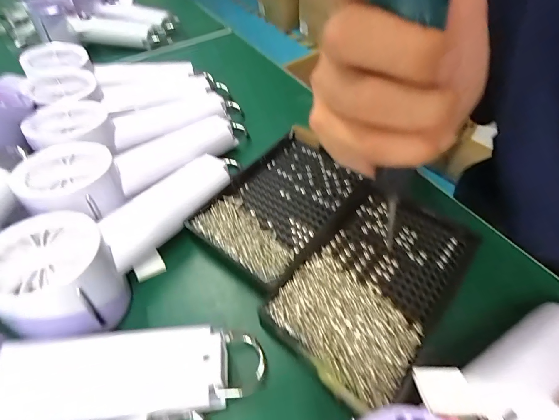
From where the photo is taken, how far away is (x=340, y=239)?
226mm

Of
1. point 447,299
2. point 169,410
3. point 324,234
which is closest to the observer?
point 169,410

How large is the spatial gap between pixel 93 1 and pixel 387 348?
0.611 meters

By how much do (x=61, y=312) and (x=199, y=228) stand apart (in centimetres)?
9.7

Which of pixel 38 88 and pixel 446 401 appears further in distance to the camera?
pixel 38 88

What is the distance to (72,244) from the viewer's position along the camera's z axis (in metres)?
0.181

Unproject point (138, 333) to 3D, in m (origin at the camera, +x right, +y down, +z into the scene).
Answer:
(-0.082, 0.071, 0.177)

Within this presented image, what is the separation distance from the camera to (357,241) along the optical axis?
0.223m

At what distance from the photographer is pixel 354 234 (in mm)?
228

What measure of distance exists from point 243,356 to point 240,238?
0.261 ft

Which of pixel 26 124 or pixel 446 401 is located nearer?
pixel 446 401

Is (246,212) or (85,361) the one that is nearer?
(85,361)

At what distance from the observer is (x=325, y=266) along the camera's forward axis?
208mm

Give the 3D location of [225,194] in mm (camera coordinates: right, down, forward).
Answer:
(-45, -13, 253)

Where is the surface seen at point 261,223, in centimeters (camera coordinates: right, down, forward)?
(-1.4, 1.0, 23.6)

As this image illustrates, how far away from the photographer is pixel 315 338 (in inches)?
6.90

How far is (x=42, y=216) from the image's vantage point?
191 mm

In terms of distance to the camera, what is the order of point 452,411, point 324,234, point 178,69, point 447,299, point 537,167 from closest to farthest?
point 452,411 → point 447,299 → point 324,234 → point 537,167 → point 178,69

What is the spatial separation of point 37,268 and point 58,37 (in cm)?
42.5

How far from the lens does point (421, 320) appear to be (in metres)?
0.187

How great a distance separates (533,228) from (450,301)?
0.493 ft

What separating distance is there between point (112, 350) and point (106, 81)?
0.927 ft

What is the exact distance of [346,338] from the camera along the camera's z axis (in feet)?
0.573
